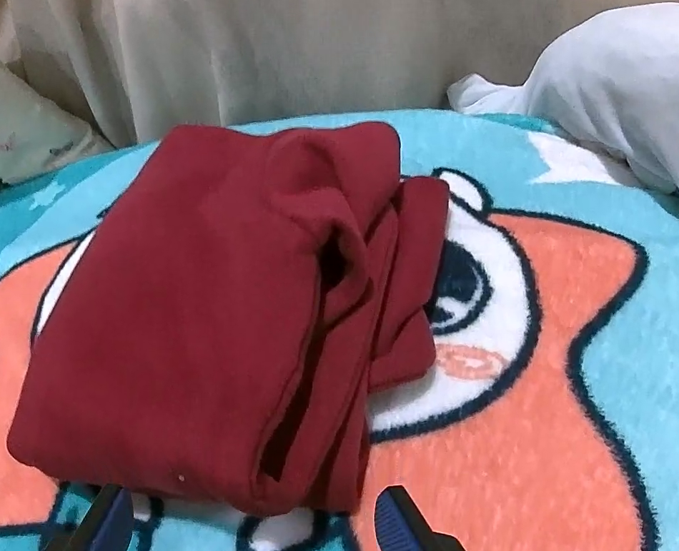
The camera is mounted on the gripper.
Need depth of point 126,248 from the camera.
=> 20.8 centimetres
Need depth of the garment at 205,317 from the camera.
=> 16.7 centimetres
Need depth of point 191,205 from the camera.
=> 22.9 centimetres
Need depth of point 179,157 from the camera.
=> 28.9 centimetres
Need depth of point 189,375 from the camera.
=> 14.6 centimetres
